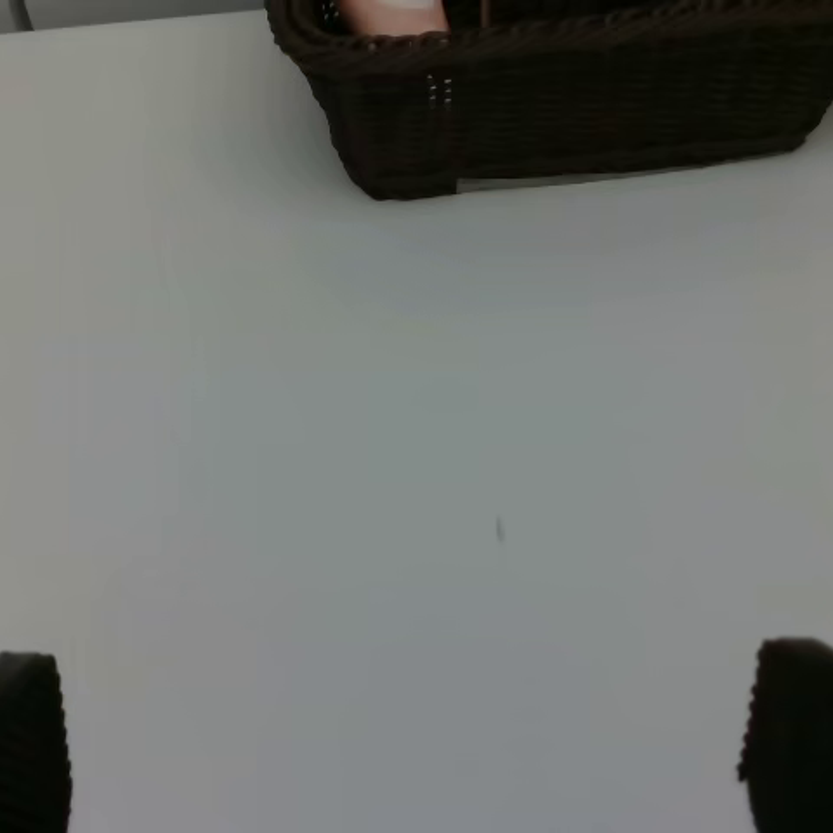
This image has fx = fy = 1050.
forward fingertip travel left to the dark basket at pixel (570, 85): 14.4 inches.
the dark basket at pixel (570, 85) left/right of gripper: Right.
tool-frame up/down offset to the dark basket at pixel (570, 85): Up by 1.2 inches.
